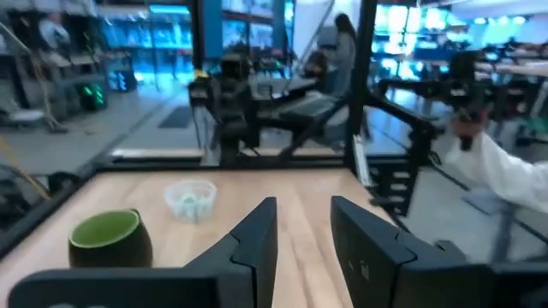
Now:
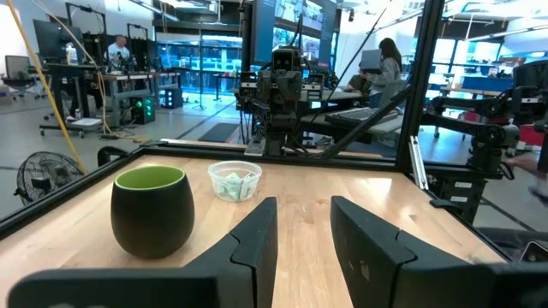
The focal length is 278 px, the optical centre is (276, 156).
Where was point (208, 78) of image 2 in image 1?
[162, 55]
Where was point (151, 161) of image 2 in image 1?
[106, 182]
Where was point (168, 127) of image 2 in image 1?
[123, 115]
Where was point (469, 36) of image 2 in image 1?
[420, 3]
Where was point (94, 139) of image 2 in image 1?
[41, 133]
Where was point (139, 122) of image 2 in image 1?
[89, 111]
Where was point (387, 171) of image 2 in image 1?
[336, 168]
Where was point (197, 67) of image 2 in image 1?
[148, 43]
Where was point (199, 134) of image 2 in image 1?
[158, 120]
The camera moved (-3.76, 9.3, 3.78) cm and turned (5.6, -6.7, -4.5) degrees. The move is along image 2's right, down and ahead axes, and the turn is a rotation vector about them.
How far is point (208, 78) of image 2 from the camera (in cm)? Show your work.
In image 1: (162, 55)
Lens distortion: small
With the camera's turn undone = (162, 55) rotated by (-5.6, 6.7, 4.5) degrees = (208, 81)
Shift in y = 81 − 78 = 3 px, too small to triangulate
Depth by eye ≈ 585.4 cm
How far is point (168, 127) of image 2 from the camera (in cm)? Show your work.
In image 1: (123, 115)
Lens distortion: small
With the camera's turn undone = (123, 115) rotated by (-5.6, 6.7, 4.5) degrees = (167, 134)
Shift in y = 134 − 127 = 7 px, too small to triangulate
Depth by eye ≈ 491.0 cm
